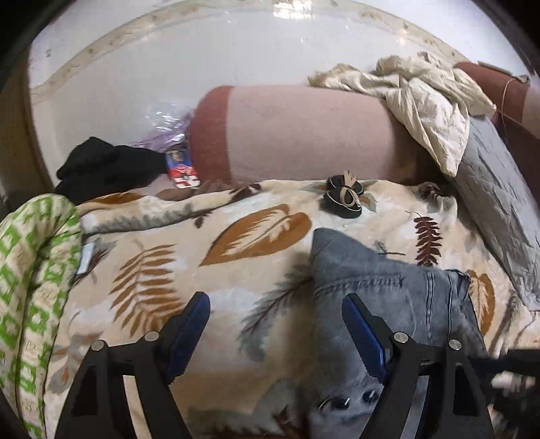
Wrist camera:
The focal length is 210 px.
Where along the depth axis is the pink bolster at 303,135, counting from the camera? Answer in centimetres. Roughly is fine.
39 centimetres
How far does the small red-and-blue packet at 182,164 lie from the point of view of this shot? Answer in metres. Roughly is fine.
0.43 metres
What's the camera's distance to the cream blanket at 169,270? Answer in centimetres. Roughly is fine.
26 centimetres
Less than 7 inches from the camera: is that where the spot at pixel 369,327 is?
yes
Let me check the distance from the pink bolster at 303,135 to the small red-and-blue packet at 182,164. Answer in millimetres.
284 millimetres
